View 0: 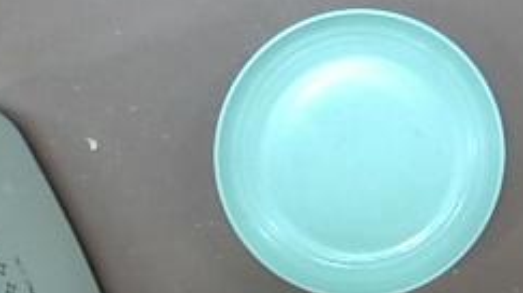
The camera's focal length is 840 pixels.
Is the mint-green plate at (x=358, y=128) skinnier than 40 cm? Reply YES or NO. YES
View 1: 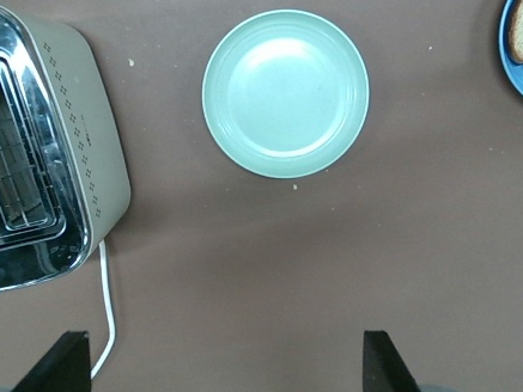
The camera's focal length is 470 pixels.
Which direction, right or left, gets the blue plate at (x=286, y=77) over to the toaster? left
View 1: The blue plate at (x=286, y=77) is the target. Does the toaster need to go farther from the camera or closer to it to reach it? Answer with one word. farther
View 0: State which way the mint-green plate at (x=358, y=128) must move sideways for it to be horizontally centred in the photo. left
